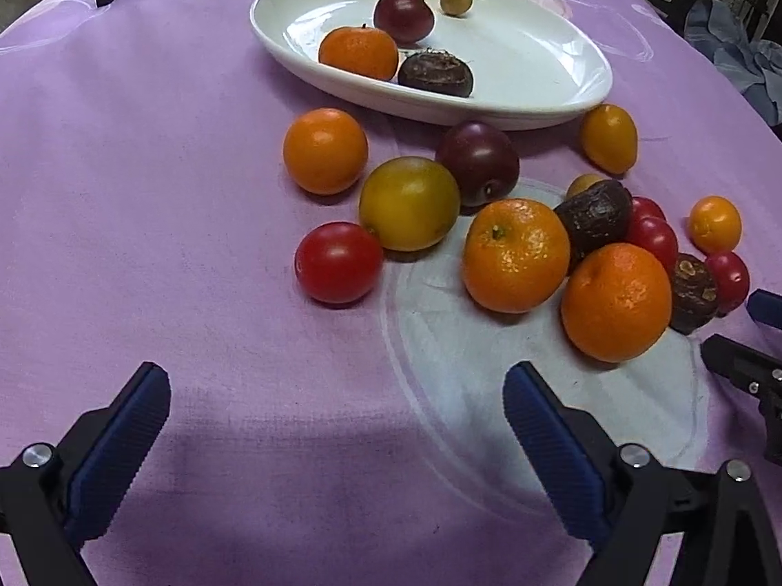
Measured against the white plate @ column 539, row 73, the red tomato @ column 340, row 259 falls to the left in the image.
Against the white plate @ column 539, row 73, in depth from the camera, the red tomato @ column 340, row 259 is closer.
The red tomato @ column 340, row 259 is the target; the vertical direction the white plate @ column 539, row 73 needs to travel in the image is down.
